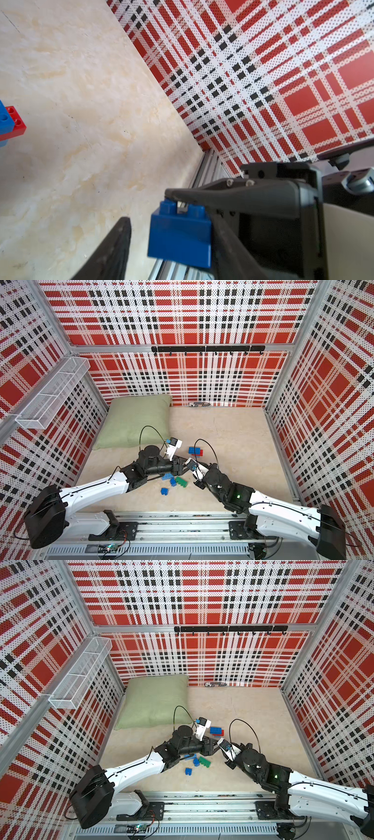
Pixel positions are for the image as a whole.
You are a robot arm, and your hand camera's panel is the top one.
Q1. How much lateral travel brings the tool tip in line with the small dark-blue brick at (179, 237)?
A1. right by 0.2 inches

